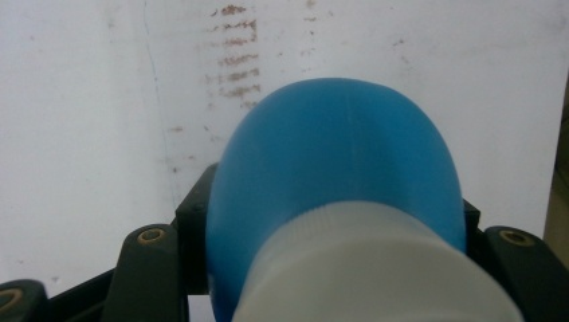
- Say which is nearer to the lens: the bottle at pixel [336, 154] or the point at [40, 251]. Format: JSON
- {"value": "bottle at pixel [336, 154]"}
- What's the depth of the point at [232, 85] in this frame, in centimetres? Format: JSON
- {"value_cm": 22.0}
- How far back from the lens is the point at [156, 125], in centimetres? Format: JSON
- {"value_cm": 22.5}
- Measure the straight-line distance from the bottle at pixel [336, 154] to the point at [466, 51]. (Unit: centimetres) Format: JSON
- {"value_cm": 19.9}
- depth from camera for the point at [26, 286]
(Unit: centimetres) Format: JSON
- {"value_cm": 6.6}
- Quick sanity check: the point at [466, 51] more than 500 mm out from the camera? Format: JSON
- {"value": false}
